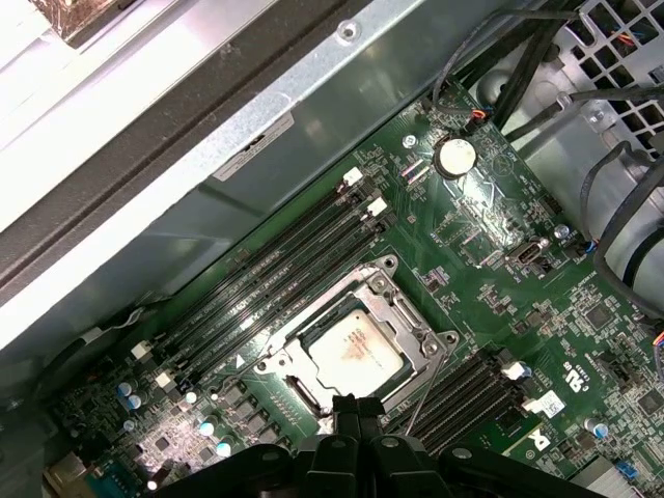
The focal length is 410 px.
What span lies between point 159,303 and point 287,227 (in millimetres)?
84

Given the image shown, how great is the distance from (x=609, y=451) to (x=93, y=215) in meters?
0.285

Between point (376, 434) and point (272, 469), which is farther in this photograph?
point (376, 434)

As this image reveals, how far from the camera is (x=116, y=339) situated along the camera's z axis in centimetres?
23.5

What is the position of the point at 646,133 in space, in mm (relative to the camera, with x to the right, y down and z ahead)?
(178, -69, 229)

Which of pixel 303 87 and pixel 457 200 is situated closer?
pixel 303 87

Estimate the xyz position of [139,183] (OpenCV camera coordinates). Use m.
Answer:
(-0.041, -0.015, 0.086)

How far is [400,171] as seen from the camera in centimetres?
23.3

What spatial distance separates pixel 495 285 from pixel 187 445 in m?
0.201

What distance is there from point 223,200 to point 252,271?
0.285ft

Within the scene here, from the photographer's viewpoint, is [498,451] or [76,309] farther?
[498,451]

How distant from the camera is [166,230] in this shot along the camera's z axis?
139mm

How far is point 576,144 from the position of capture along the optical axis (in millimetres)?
246

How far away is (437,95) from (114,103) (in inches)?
7.81

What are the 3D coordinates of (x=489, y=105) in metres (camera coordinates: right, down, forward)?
(0.095, -0.091, 0.248)

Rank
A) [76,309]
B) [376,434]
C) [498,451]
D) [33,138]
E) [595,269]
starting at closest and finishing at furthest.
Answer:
[376,434]
[76,309]
[498,451]
[595,269]
[33,138]

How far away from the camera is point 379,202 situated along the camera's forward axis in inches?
8.49

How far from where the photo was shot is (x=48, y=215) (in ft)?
0.279

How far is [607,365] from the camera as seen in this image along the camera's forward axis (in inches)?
8.98

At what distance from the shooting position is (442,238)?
234 millimetres

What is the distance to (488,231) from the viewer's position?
9.19 inches

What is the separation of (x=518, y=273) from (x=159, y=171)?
207 mm

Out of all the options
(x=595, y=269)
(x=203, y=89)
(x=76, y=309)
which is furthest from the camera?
(x=595, y=269)
